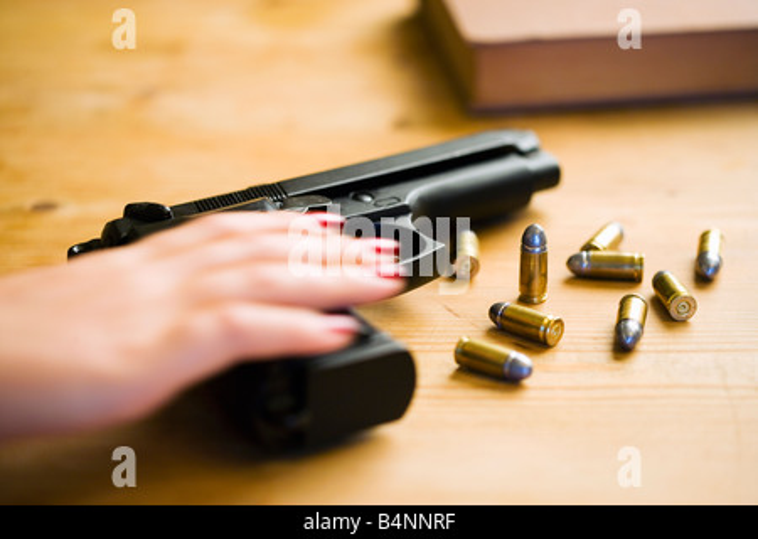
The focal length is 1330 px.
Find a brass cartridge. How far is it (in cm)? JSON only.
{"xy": [533, 265], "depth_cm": 44.4}
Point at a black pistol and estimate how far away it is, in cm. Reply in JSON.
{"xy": [374, 211], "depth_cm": 44.5}
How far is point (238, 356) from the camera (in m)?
0.351
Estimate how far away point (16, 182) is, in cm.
53.2
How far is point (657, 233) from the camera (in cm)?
49.0
